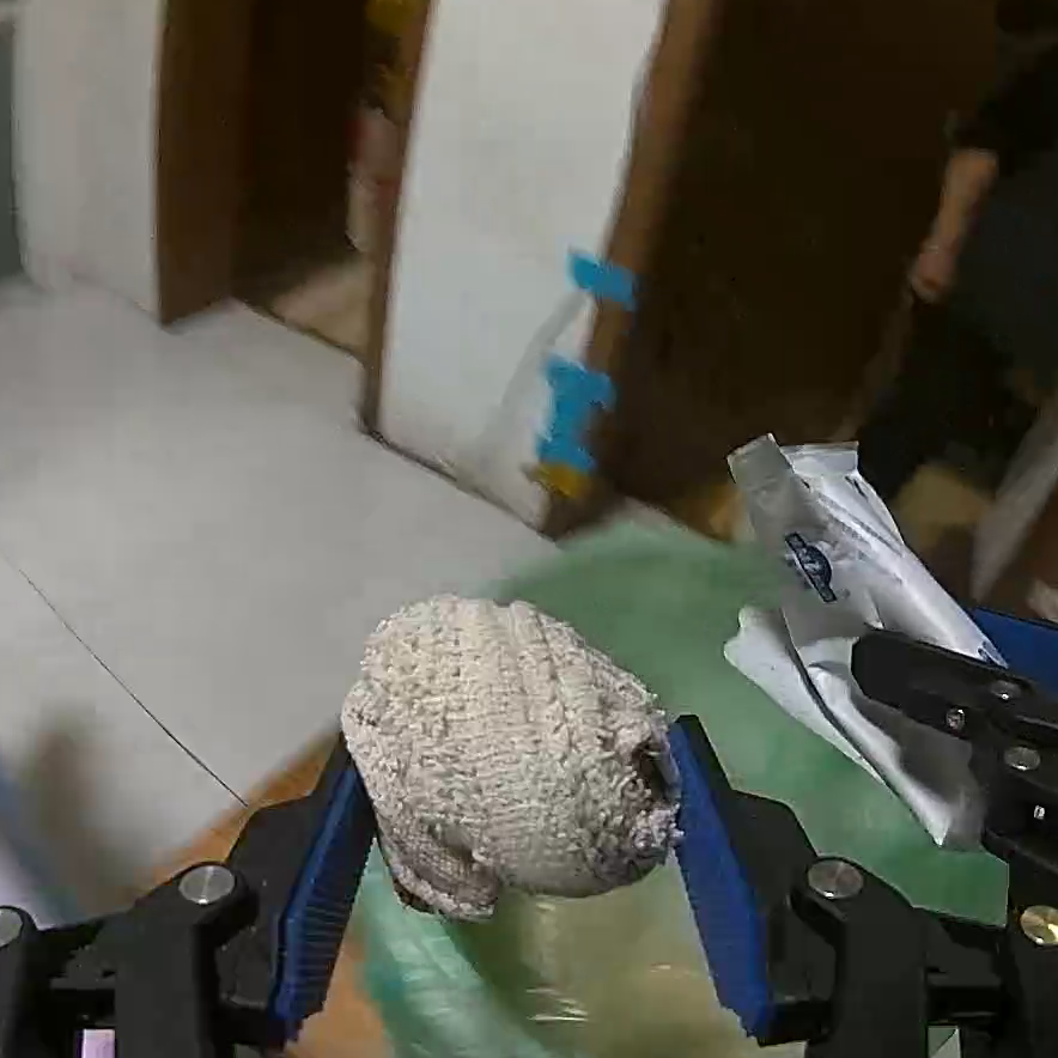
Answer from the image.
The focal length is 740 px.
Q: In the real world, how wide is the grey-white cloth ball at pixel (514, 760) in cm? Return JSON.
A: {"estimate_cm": 4.3}
